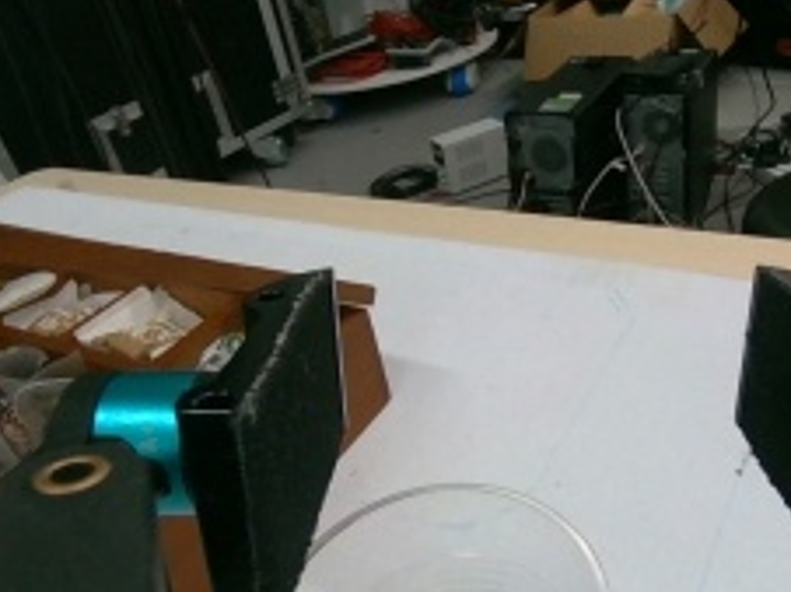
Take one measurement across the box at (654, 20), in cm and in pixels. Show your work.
Actual span ≈ 64.0 cm
Edge pixels: (531, 38), (732, 10)
Span in pixels = √((732 - 531)² + (38 - 10)²) = 203 px
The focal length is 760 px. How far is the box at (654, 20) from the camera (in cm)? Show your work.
Depth = focal length · actual span / span in pixels = 760 · 64.0 / 203 = 239.6 cm
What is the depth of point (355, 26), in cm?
284.7
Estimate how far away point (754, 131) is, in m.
2.054
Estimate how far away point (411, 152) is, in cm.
244.1
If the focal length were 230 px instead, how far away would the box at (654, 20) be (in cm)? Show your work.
Depth = focal length · actual span / span in pixels = 230 · 64.0 / 203 = 72.5 cm
